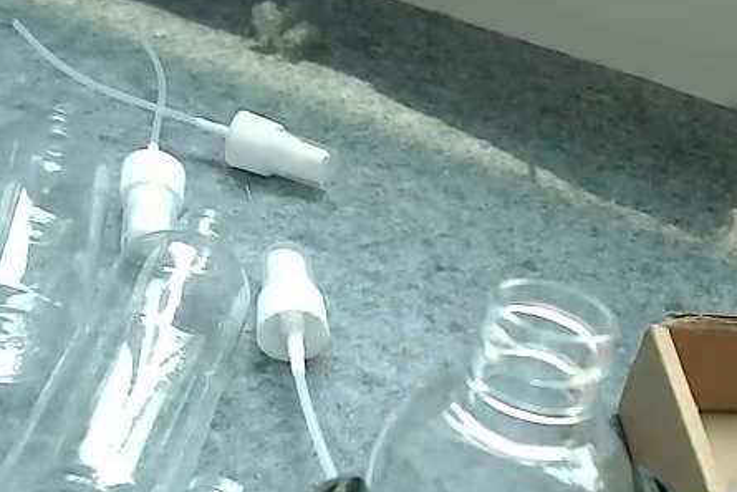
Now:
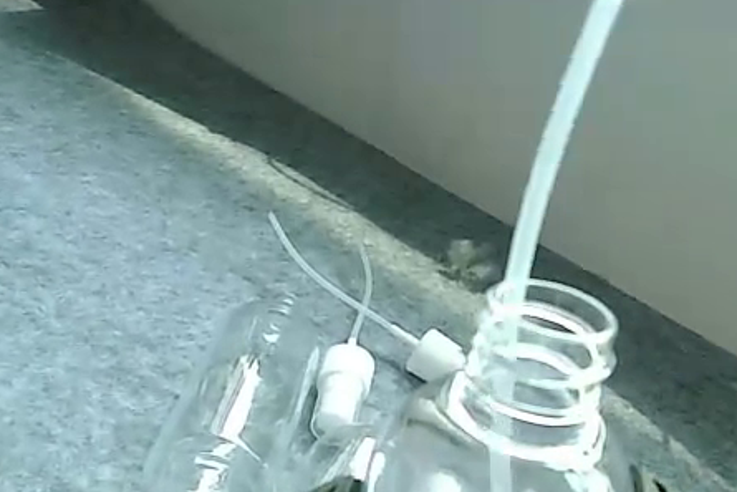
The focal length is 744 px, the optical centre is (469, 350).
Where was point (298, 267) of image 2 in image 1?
[75, 81]
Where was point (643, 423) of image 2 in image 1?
[505, 160]
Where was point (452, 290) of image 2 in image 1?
[271, 66]
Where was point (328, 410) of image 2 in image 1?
[137, 228]
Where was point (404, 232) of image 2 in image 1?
[201, 11]
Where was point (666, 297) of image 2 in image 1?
[515, 17]
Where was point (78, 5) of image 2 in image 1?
out of view
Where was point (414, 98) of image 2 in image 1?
out of view
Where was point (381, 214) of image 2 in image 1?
out of view
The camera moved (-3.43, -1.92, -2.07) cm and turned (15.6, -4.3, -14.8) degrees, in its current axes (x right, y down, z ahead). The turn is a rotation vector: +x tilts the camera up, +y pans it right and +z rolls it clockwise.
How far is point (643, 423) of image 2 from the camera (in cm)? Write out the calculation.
In image 1: (505, 160)
Lens distortion: small
With the camera's turn undone = (505, 160) rotated by (-15.6, 4.3, 14.8) degrees = (580, 386)
Disparity in x = 580 - 643 = -63 px
Pixels from centre = 580 - 469 = 111 px
Depth = (focal length · move right - pixels from centre · move ahead) / disparity = (744 · (-3.43) - 111 · (-2.07)) / (-63) = (-2551.92 - (-229.77)) / (-63) = -2322.15 / (-63) = 36.9 cm
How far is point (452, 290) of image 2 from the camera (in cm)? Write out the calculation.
In image 1: (271, 66)
Lens distortion: small
With the camera's turn undone = (271, 66) rotated by (-15.6, 4.3, 14.8) degrees = (388, 251)
Disparity in x = 388 - 452 = -64 px
Pixels from centre = 388 - 469 = -81 px
Depth = (focal length · move right - pixels from centre · move ahead) / disparity = (744 · (-3.43) - (-81) · (-2.07)) / (-64) = (-2551.92 - 167.67) / (-64) = -2719.59 / (-64) = 42.5 cm
